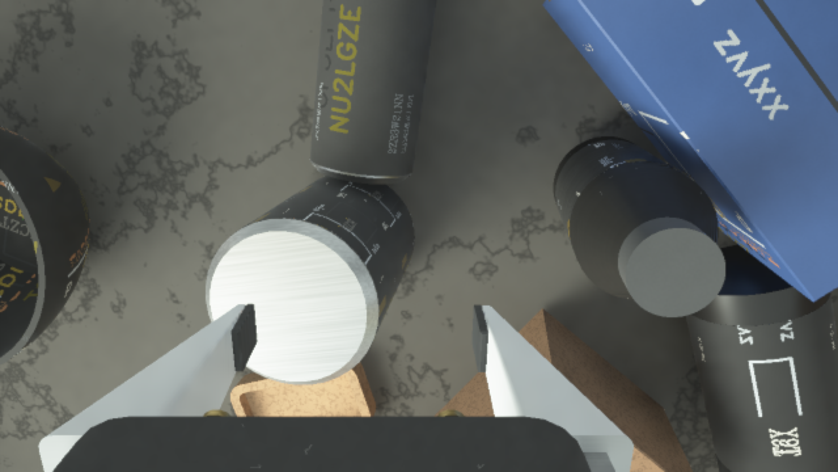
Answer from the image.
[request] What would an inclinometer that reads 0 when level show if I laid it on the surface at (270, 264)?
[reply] 0 degrees
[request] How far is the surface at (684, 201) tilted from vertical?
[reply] 27 degrees
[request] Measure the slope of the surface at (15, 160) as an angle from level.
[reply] 81 degrees
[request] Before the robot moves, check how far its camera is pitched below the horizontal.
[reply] 72 degrees
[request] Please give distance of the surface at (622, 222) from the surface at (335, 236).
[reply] 10.7 cm
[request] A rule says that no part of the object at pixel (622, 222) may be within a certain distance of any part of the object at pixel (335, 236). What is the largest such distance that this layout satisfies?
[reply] 7.9 cm
